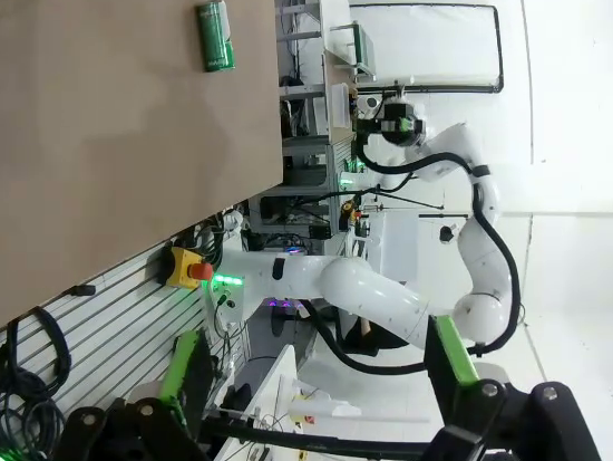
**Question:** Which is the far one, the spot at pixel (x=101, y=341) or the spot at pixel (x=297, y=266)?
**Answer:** the spot at pixel (x=297, y=266)

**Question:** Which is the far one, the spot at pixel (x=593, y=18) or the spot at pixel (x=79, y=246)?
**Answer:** the spot at pixel (x=593, y=18)

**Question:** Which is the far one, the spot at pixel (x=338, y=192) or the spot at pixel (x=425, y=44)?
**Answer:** the spot at pixel (x=425, y=44)

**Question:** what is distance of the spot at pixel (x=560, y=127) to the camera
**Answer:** around 369 cm

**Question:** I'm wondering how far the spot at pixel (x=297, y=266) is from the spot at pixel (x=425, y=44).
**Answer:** around 378 cm

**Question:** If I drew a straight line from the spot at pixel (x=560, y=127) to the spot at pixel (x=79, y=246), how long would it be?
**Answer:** around 459 cm

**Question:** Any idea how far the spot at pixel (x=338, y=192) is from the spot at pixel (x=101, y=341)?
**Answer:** around 206 cm

